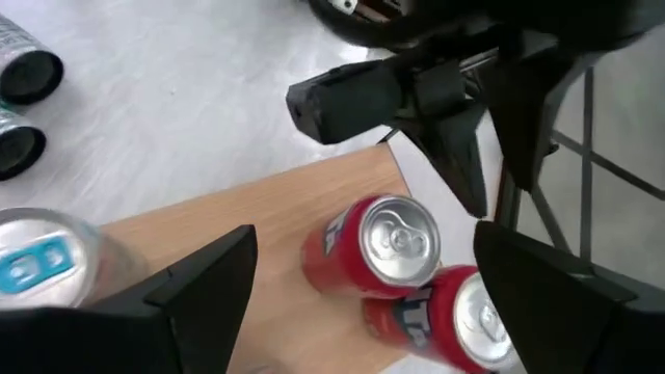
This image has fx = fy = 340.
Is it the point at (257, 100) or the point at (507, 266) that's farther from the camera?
point at (257, 100)
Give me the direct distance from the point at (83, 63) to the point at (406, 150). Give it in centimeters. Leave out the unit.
36.0
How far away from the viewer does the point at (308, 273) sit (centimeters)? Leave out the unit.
28.6
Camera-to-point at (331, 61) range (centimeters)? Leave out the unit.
42.6
